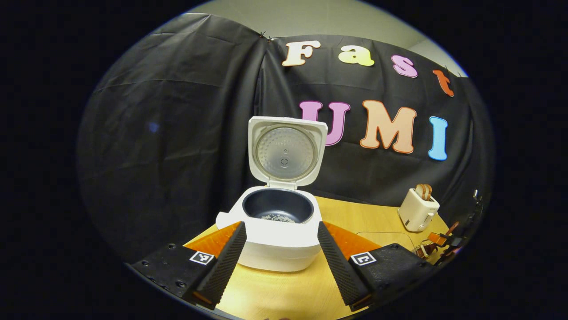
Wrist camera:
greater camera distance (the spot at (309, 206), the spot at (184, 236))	The spot at (184, 236).
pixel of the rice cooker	(275, 231)
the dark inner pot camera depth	453 mm.
